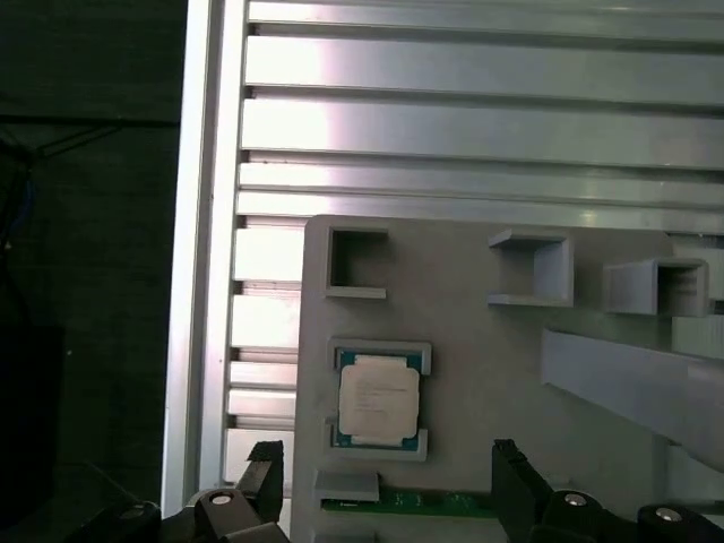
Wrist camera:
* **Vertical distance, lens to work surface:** 0.27 m
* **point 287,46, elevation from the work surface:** 0.00 m
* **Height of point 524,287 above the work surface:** 0.00 m
